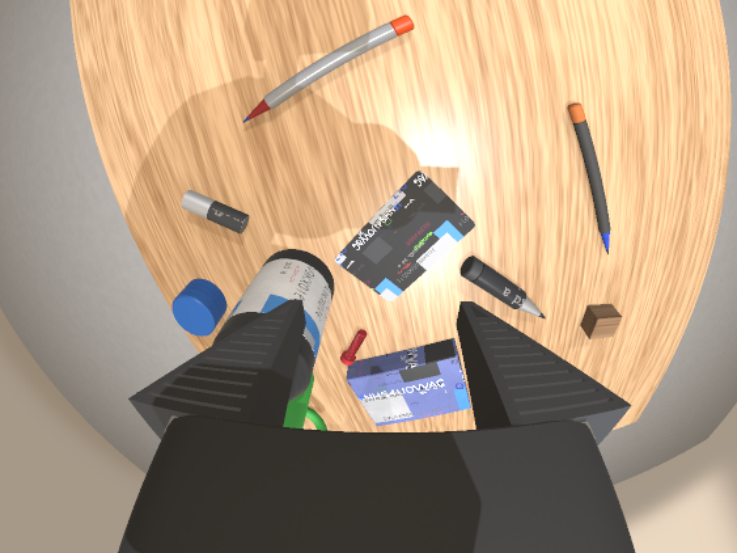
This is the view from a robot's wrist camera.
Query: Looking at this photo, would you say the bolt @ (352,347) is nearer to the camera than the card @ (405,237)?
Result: nope
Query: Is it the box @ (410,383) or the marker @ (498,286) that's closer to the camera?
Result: the marker
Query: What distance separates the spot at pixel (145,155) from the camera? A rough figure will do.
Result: 18 cm
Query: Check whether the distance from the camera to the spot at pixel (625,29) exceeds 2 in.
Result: yep
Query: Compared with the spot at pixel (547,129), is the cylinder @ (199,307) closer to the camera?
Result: nope
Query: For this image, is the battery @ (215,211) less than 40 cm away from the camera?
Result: yep
